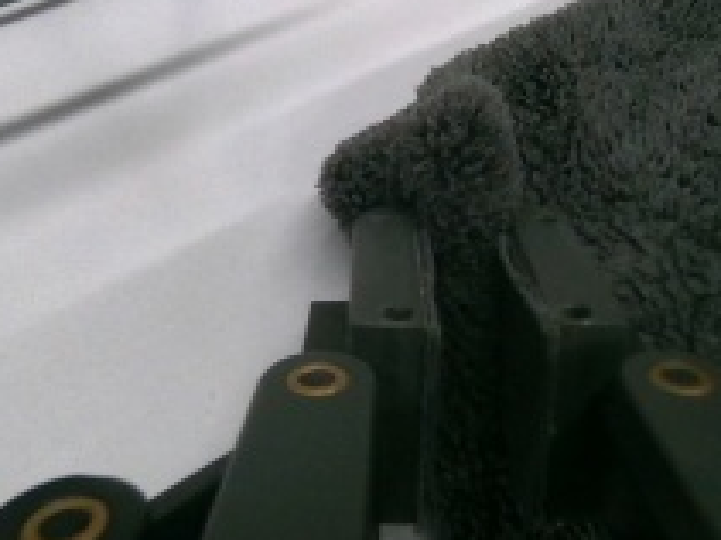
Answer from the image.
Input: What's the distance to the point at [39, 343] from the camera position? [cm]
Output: Approx. 10 cm.
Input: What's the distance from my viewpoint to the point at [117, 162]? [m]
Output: Approx. 0.12 m.
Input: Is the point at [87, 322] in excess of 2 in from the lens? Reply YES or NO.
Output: YES.
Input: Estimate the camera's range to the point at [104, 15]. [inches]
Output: Approx. 5 in.
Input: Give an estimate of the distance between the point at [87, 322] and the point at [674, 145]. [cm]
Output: Approx. 9 cm.
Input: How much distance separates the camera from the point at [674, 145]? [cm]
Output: Approx. 10 cm.
